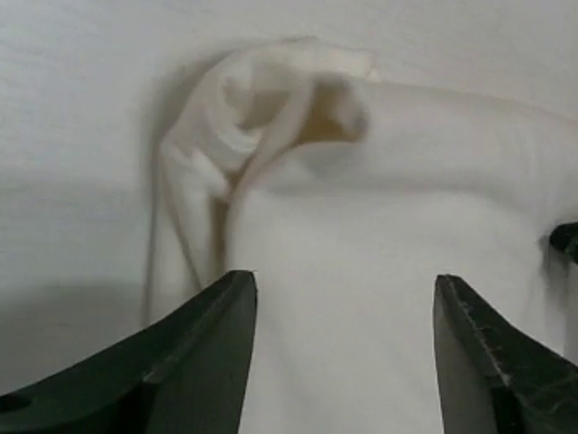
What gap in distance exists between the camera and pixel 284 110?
0.203 m

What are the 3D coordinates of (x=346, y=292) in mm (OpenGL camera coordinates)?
(23, -29, -254)

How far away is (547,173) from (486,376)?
25.2cm

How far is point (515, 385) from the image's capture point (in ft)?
0.261

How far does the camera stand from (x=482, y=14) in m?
0.287

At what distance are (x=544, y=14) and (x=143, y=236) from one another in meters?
0.247

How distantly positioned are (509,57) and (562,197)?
0.277 ft

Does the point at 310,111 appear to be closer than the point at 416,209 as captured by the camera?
Yes

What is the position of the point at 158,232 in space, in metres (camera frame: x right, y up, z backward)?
(-0.037, -0.005, -0.193)

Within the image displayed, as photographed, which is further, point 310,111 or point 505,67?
point 505,67

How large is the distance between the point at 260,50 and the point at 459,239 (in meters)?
0.146

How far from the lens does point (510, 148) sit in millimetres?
278

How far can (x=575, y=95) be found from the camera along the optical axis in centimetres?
36.8

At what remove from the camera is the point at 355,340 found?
265 mm

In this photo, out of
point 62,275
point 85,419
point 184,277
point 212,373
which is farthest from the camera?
point 184,277

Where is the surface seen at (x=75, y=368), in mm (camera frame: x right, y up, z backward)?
(-30, -21, -95)

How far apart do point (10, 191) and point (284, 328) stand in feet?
0.350

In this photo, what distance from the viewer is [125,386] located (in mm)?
85

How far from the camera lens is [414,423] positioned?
1.017 ft

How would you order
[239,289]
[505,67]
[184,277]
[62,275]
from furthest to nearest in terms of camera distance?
[505,67] > [184,277] > [62,275] > [239,289]

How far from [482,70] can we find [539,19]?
0.058 m

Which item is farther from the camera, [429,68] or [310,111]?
[429,68]

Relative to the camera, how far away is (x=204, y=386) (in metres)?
0.107
